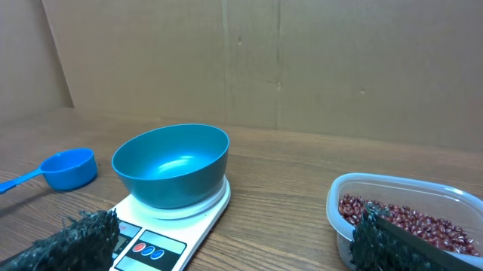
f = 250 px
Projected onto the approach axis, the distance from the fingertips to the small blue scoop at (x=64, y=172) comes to 11.1 inches.
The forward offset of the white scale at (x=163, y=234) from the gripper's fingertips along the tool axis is 6.2 inches.
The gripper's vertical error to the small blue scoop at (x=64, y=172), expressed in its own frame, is 6.5 inches down.
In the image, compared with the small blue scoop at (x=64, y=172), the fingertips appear lower.
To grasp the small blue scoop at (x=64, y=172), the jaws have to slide left.
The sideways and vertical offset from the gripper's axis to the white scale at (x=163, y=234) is 3.9 inches to the left and 6.8 inches down.
